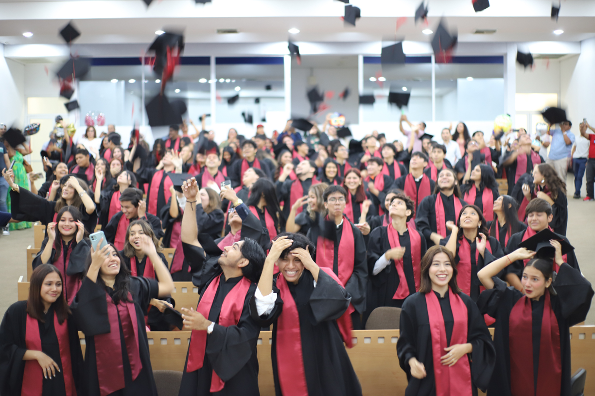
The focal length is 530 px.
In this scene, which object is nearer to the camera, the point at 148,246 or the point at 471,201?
the point at 148,246

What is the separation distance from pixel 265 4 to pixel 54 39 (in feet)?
18.3

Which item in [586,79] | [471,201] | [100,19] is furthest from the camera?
[586,79]

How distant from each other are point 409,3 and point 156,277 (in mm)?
9083

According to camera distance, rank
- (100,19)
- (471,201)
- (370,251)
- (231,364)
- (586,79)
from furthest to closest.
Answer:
(586,79) > (100,19) > (471,201) > (370,251) > (231,364)

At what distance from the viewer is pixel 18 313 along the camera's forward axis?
2773 mm

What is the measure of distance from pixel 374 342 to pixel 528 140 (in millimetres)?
6189

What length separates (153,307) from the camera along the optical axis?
3664 millimetres

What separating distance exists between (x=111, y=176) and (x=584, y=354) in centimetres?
514

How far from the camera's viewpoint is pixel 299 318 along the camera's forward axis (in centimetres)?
266

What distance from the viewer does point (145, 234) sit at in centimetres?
359

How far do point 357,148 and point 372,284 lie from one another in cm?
634

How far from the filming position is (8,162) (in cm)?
799

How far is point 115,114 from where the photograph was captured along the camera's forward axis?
13852 mm

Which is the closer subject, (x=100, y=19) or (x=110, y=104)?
(x=100, y=19)

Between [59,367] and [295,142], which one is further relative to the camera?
[295,142]

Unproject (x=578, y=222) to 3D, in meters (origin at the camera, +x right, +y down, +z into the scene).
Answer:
(4.73, 0.40, 8.86)

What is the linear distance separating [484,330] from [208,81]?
40.1 feet

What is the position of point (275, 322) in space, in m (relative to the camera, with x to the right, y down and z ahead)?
(-0.11, 0.63, 2.68)

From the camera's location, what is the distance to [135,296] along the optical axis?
2.91m

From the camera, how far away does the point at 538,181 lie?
16.5ft

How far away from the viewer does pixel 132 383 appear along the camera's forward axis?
9.02ft

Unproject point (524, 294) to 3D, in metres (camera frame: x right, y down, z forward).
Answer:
(1.35, 0.58, 3.15)
